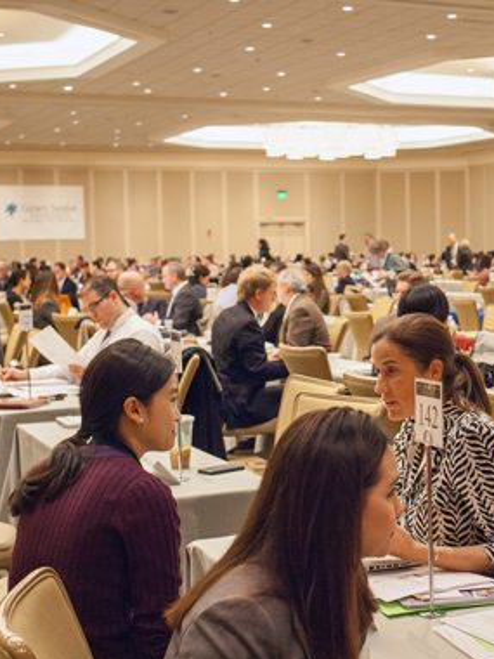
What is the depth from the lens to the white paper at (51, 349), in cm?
722.7
